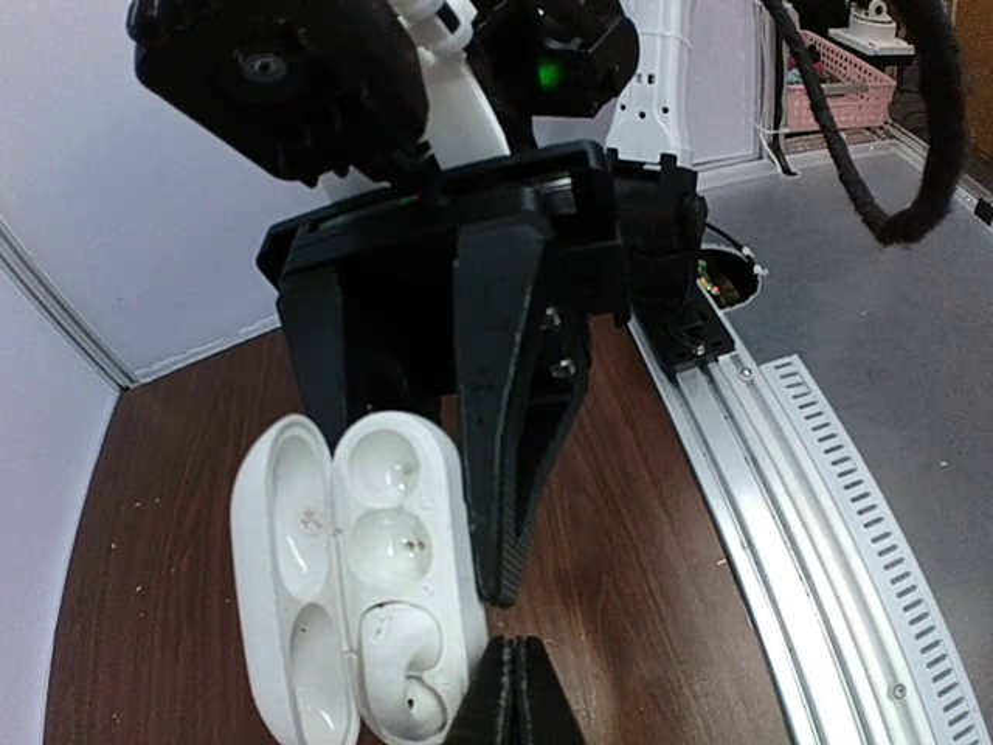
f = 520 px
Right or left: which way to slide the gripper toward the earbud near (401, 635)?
Left.
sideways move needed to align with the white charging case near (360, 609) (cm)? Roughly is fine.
Left by 3 cm.
